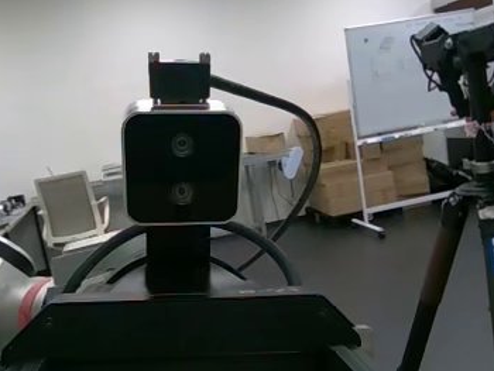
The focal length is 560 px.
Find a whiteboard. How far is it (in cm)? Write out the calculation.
Position in the image: (387, 82)
Endpoints: (406, 20), (423, 124)
Apparent size = sqrt((423 - 406)^2 + (124 - 20)^2) = 105 px
True size ≈ 84.8 cm
Distance from the camera = focal length * true size / apparent size = 560 * 84.8 / 105 = 452.3 cm
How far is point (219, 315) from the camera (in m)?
0.18
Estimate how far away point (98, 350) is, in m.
0.17
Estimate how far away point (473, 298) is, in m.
3.01
